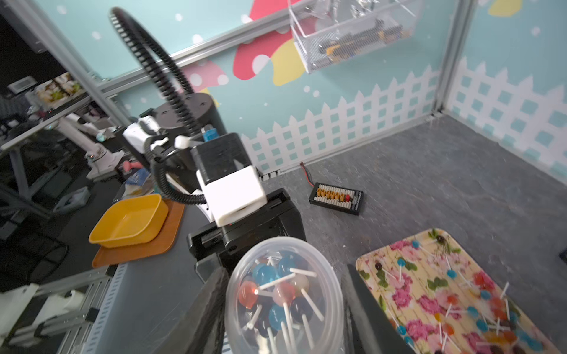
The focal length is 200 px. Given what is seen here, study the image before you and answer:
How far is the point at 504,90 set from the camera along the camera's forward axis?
19.29 inches

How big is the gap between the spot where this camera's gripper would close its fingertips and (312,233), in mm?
438

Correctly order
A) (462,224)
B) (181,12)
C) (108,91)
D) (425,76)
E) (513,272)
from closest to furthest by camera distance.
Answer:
1. (513,272)
2. (462,224)
3. (181,12)
4. (108,91)
5. (425,76)

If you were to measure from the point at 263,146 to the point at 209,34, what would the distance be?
345mm

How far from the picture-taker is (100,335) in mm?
544

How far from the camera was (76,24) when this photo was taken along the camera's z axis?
42.5 centimetres

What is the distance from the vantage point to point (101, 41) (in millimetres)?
453

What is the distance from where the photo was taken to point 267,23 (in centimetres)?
50.0

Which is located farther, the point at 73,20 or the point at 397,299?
the point at 73,20

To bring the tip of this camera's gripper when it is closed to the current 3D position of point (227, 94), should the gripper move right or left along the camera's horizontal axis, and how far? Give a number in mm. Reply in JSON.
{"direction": "left", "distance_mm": 158}

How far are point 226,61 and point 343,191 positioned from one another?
465 mm

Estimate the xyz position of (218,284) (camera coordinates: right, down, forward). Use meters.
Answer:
(-0.025, 0.045, 0.084)

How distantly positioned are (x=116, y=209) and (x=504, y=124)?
124.1cm

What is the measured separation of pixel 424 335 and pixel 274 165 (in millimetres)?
515

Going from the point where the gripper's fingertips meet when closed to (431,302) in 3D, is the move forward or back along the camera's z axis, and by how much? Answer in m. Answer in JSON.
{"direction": "forward", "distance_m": 0.240}

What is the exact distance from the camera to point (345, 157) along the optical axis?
57.4cm

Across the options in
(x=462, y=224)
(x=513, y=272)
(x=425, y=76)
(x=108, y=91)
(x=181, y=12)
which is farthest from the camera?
(x=425, y=76)

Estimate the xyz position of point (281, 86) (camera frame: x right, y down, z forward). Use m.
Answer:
(0.009, -0.264, 0.661)

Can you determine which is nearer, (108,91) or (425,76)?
(108,91)

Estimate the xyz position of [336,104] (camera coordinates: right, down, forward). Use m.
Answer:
(0.184, -0.201, 0.637)

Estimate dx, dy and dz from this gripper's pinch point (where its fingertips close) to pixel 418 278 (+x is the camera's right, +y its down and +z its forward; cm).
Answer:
(25.5, 13.3, 26.8)

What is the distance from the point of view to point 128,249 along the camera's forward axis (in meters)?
0.701

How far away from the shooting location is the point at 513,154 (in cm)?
46.5

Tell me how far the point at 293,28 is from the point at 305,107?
8.86 inches

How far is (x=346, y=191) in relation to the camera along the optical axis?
1.732 ft

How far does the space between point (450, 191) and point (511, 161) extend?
0.530 feet
